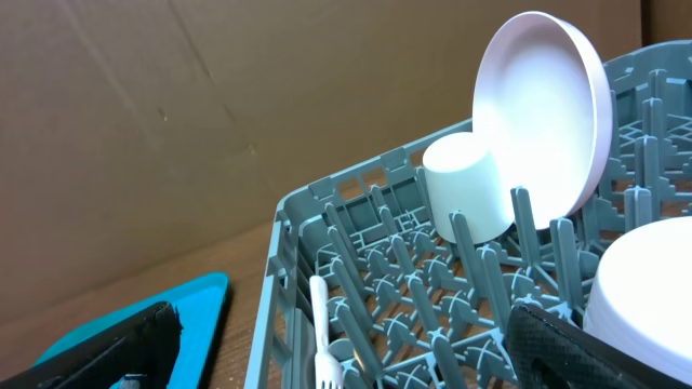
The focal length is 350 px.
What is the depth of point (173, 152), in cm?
58.2
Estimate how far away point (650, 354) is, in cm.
14.2
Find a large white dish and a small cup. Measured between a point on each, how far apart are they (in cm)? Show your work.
Large white dish: at (542, 93), depth: about 30.2 cm
Small cup: at (467, 187), depth: about 29.4 cm
Gap across the image: about 10.6 cm
Depth gap = 30.2 - 29.4 = 0.8 cm
Total distance = sqrt(gap across the image^2 + depth gap^2) = sqrt(10.6^2 + 0.8^2) = 10.6 cm
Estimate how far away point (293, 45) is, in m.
0.52
